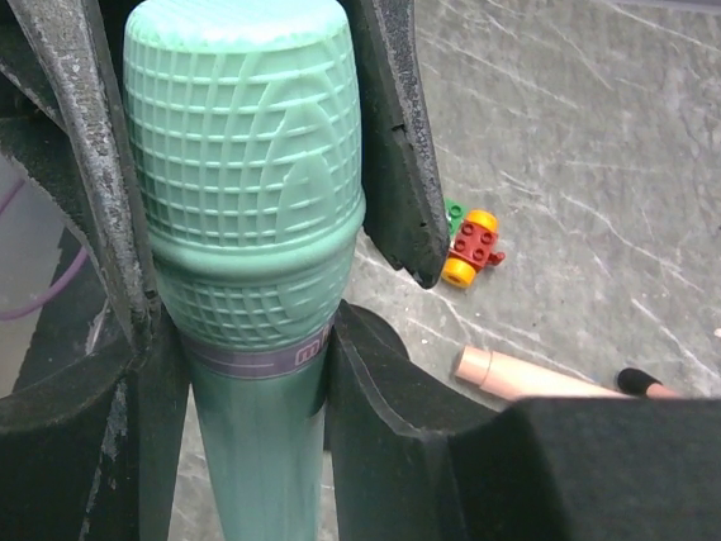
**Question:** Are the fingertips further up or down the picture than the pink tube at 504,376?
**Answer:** Up.

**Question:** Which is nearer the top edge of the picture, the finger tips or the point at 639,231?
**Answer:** The point at 639,231.

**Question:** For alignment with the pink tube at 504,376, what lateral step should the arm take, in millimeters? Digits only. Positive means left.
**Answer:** -174

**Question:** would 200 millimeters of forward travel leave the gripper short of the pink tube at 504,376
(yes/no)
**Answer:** No.

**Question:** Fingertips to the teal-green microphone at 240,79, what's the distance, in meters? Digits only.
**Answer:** 0.083

